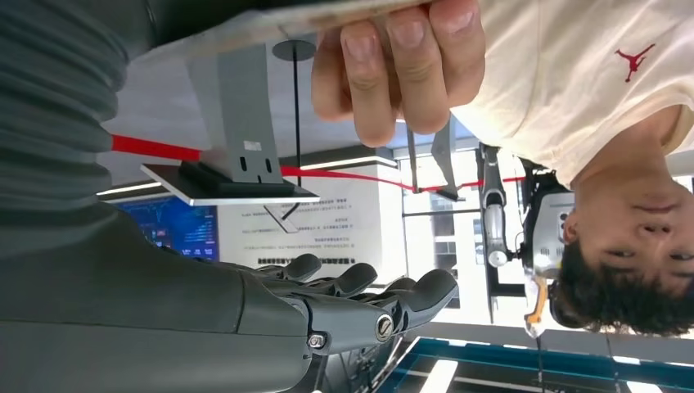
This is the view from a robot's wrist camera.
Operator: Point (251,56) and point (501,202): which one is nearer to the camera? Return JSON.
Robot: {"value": "point (251,56)"}
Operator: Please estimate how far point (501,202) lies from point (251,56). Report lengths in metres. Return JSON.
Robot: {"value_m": 1.23}
